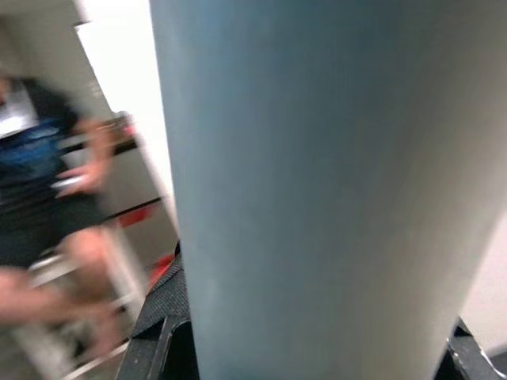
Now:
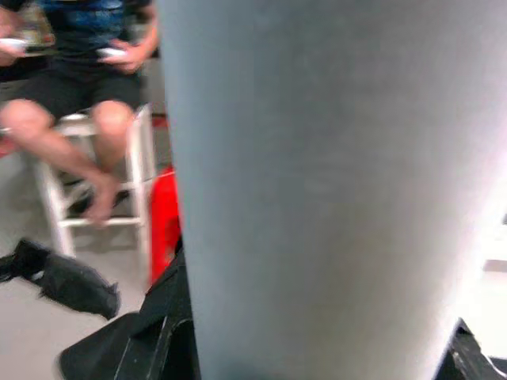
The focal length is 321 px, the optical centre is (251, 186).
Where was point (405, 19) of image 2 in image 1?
out of view
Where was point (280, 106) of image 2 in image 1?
out of view
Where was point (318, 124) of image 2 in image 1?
out of view
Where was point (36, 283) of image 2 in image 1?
out of view
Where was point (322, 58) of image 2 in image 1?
out of view
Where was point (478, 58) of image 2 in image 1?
out of view
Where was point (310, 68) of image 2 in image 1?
out of view
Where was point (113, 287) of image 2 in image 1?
out of view
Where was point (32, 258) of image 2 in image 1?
out of view
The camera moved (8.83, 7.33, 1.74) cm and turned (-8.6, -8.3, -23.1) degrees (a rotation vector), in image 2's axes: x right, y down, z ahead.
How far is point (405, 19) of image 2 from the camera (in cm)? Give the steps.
In image 1: out of view, so can't triangulate
Estimated depth ≈ 3.7 cm
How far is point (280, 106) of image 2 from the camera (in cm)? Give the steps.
In image 1: out of view, so can't triangulate
Estimated depth ≈ 4.2 cm
